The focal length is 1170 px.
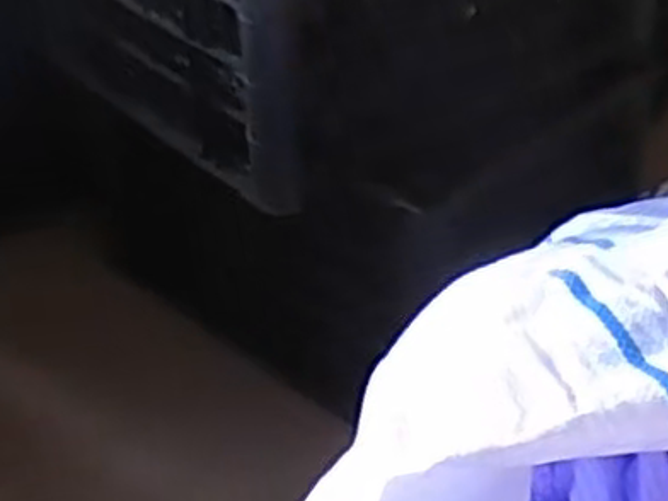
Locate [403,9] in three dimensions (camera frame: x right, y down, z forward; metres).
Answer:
(0.054, -0.191, 0.914)

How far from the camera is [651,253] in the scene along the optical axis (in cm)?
53.1

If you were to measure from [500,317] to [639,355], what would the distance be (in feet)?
0.218

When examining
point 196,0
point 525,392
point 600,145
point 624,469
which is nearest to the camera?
point 525,392

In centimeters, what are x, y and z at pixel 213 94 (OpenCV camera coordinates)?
(-9.4, -12.2, 91.7)

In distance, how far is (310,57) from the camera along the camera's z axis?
868 millimetres

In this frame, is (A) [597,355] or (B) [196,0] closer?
(A) [597,355]

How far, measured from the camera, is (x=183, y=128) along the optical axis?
3.229 ft

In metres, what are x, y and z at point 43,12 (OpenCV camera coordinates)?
(-0.266, -0.219, 1.085)

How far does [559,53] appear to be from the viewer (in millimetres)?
1077

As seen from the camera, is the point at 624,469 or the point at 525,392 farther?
the point at 624,469

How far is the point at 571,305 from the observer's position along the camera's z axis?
512 millimetres

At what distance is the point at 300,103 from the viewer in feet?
2.864

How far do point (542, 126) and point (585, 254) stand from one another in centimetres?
56.1

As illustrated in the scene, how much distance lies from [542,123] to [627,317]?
61.7 centimetres

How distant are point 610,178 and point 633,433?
2.447 feet

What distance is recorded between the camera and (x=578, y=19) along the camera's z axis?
107.9cm

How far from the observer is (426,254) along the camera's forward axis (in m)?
0.914

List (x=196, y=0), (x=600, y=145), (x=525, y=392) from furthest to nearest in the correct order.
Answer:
(x=600, y=145) → (x=196, y=0) → (x=525, y=392)

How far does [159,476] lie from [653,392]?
0.701m

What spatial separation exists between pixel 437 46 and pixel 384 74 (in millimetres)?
64

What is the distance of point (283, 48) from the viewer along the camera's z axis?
2.766 ft
